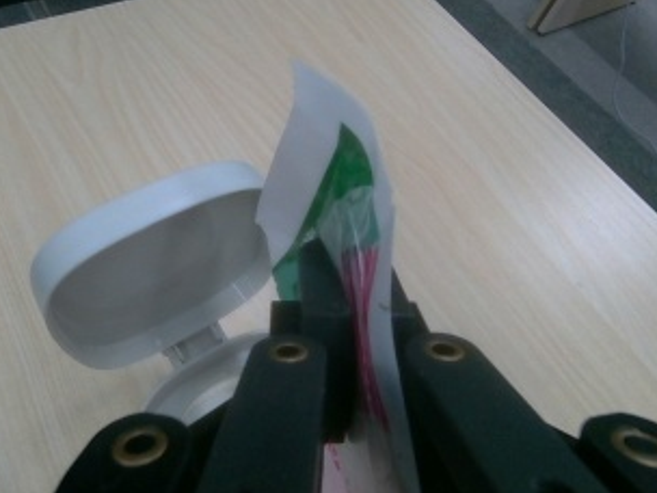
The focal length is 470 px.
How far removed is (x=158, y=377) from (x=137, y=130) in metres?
0.185

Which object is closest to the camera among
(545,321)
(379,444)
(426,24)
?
(379,444)

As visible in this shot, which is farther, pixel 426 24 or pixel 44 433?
pixel 426 24

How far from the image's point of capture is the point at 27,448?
23.1 centimetres

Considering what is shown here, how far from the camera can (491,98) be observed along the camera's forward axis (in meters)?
0.432

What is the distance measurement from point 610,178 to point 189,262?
0.395 metres

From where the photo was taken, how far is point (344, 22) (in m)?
0.441

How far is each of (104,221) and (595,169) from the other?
16.49 inches

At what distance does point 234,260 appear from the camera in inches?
6.05

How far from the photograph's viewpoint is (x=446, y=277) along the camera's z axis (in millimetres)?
330

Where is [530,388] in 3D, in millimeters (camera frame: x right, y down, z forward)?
(126, 89, 305)

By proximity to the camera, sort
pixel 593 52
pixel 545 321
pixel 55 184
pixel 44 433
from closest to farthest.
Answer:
pixel 44 433, pixel 55 184, pixel 545 321, pixel 593 52

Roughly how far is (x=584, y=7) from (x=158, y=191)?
5.502 feet

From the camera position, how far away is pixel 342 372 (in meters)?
0.081

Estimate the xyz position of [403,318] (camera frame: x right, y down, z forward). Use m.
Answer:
(0.012, 0.012, 0.081)

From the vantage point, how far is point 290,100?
381mm

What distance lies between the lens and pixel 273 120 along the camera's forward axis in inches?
14.49

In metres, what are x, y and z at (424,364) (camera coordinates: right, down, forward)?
(0.014, 0.017, 0.069)

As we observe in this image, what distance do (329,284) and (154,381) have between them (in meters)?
0.208

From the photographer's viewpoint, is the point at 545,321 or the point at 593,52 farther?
the point at 593,52

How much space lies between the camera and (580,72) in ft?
4.466

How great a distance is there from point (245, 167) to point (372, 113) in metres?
0.304
